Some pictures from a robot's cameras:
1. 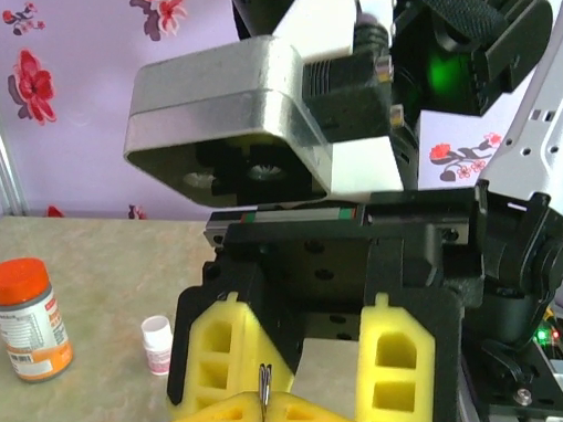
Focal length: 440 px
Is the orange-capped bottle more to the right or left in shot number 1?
Left.
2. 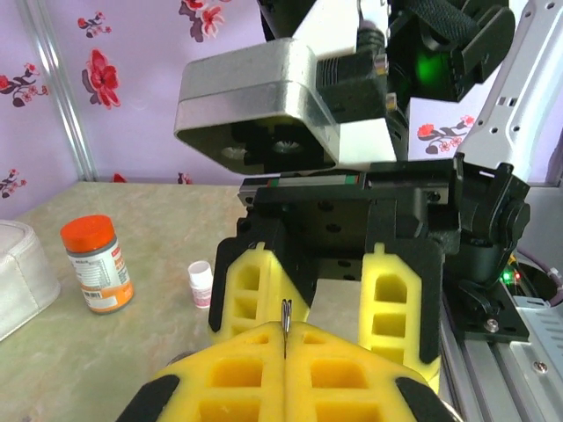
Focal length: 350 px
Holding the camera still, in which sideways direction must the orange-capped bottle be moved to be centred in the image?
Right.
